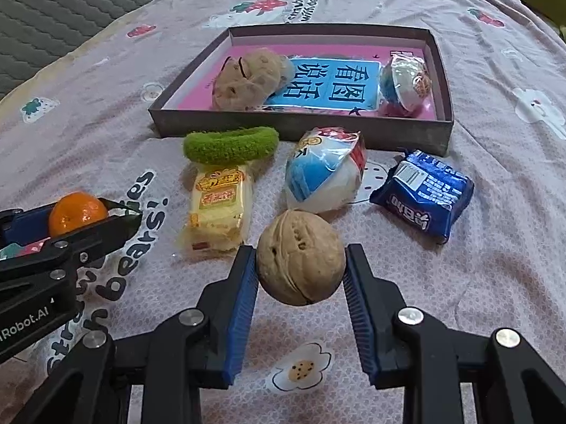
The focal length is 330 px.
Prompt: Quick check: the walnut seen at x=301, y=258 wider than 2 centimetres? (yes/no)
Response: yes

